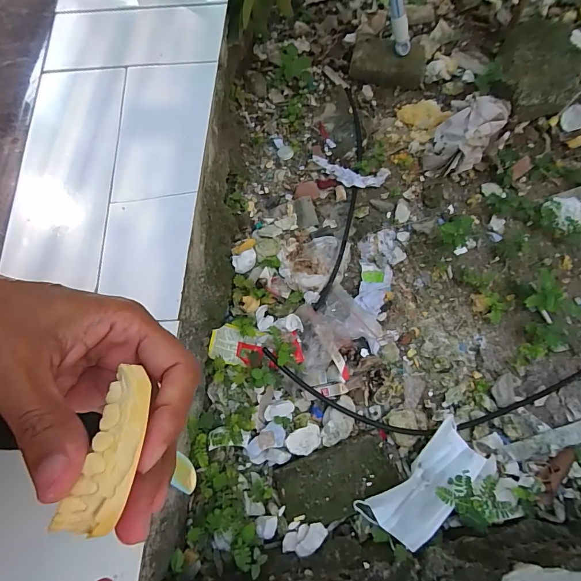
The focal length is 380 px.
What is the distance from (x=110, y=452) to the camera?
5.23 inches

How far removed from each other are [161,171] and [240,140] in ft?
0.84

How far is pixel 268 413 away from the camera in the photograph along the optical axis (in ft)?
1.80

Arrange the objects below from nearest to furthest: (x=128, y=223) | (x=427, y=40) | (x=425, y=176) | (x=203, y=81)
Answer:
(x=128, y=223) → (x=203, y=81) → (x=425, y=176) → (x=427, y=40)

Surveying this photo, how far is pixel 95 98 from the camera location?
0.59 meters

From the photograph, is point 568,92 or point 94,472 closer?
point 94,472

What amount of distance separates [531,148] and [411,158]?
23.2 centimetres

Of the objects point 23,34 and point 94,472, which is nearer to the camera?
point 94,472

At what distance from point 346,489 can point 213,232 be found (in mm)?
417

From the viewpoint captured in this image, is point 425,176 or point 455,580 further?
point 425,176

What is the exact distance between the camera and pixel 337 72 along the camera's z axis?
2.674ft

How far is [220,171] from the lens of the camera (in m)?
0.62

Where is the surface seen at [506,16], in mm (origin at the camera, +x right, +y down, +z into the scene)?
(484, -613, 848)

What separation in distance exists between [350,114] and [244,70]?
24.9 cm

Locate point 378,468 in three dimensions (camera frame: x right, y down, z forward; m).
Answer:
(0.116, 0.236, 0.502)

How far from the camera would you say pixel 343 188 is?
0.71m

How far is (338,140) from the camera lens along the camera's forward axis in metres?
0.74

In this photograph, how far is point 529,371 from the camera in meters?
0.61

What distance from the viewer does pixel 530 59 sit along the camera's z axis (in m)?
0.71

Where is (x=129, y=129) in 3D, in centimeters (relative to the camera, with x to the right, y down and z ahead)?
(-23.5, -23.5, 55.4)

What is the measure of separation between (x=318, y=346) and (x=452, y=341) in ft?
0.75

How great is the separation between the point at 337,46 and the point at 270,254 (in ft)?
1.70

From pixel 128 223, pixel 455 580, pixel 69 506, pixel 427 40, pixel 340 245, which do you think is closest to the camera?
pixel 69 506
